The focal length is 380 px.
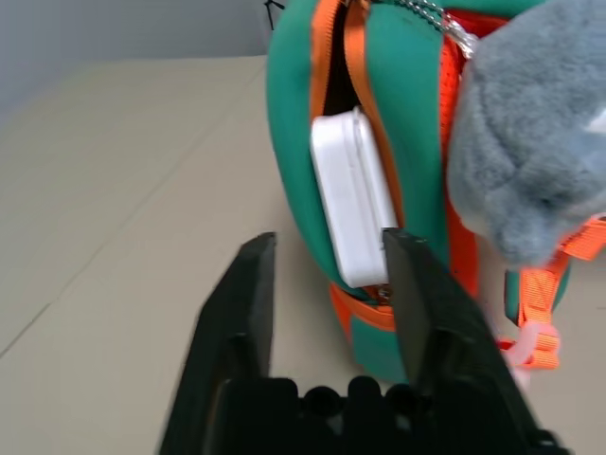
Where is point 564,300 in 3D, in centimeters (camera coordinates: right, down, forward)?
(21.1, 5.7, 30.1)

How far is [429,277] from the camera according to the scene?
9.6 centimetres

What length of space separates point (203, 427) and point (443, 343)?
1.96 inches

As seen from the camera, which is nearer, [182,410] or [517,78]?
[182,410]

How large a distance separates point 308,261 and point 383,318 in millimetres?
175

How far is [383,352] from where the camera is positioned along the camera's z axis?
0.227 meters

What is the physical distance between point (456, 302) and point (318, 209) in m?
0.116

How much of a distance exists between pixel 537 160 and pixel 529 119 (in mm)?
15

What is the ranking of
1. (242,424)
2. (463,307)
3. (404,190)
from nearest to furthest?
(242,424)
(463,307)
(404,190)

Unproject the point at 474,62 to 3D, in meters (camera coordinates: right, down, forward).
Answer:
(0.064, -0.062, 0.139)

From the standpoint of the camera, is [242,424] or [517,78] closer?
[242,424]

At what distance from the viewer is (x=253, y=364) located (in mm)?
80

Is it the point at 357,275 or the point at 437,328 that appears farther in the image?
the point at 357,275

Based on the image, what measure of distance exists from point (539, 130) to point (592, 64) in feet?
0.072

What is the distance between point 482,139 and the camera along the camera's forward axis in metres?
0.122

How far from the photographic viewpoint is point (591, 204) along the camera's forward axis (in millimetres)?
101

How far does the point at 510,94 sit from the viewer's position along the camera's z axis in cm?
12.0

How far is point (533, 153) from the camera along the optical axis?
0.108 metres

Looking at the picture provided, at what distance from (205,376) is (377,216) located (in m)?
0.129

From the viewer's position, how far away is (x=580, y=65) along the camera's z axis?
10.8 cm

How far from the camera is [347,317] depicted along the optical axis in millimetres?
232

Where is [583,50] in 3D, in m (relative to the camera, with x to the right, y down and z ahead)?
(0.081, -0.052, 0.108)

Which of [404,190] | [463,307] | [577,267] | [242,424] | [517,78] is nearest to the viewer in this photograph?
[242,424]
